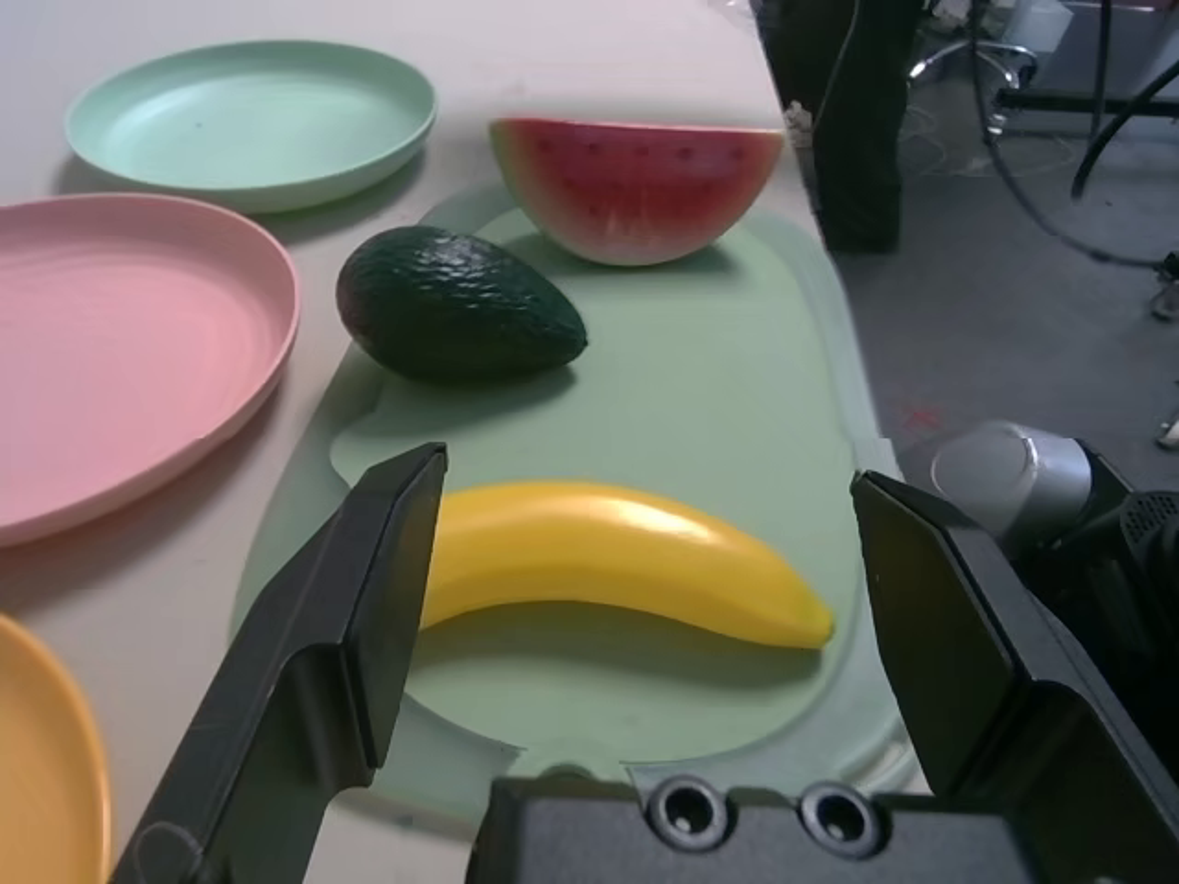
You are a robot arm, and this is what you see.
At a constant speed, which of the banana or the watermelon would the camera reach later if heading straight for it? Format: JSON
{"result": "the watermelon"}
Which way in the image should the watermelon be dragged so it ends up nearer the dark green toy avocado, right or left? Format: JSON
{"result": "left"}
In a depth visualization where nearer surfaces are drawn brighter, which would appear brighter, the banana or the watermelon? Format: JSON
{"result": "the banana"}
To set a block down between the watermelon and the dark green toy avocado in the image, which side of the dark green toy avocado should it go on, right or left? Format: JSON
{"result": "right"}
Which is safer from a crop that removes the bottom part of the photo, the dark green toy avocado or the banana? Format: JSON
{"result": "the dark green toy avocado"}
